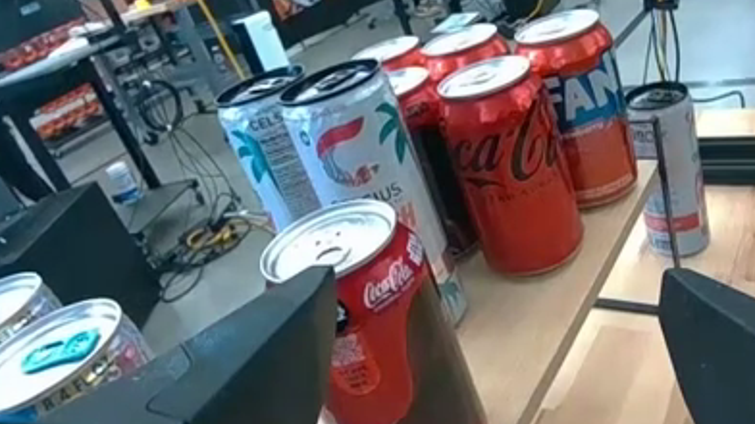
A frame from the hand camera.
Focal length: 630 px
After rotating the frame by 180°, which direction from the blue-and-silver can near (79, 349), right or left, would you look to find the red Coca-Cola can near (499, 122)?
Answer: left
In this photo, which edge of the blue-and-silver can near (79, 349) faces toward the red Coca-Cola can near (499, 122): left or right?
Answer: right
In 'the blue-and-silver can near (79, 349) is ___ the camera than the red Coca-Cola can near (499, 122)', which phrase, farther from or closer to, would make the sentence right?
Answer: closer to
